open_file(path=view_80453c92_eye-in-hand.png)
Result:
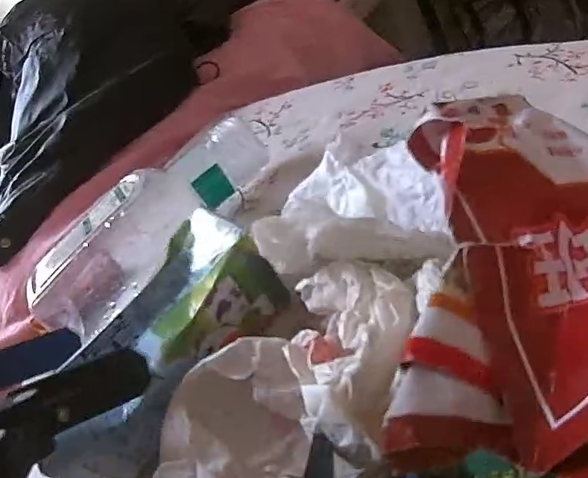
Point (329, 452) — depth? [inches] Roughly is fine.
about 4 in

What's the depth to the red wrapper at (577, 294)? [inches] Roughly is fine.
about 4 in

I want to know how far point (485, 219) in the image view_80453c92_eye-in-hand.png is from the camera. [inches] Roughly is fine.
about 4 in

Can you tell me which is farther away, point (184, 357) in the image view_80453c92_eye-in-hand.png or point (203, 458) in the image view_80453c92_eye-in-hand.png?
point (184, 357) in the image view_80453c92_eye-in-hand.png

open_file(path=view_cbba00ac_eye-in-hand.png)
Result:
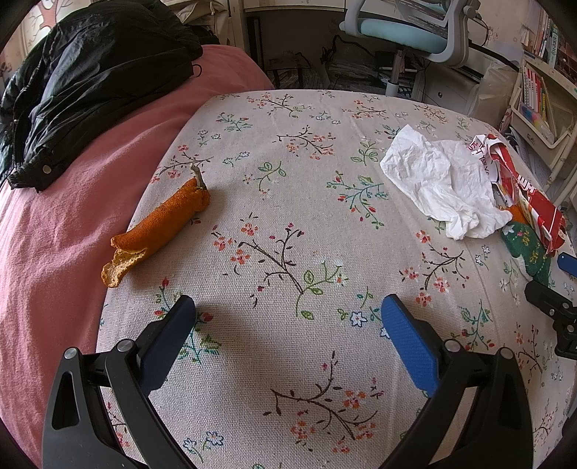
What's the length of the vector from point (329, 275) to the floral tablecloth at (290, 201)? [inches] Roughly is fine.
about 2 in

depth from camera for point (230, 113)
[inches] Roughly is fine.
about 9 in

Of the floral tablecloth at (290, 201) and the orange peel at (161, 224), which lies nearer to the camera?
the orange peel

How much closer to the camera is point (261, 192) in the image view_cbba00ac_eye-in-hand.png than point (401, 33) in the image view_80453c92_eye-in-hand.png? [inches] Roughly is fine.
33 in

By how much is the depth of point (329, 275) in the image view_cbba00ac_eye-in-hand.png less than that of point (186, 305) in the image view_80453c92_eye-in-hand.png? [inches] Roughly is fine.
2 in

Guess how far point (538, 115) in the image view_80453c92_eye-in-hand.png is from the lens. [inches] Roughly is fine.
about 5 in

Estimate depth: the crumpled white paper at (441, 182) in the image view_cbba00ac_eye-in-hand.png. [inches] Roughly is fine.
about 6 in

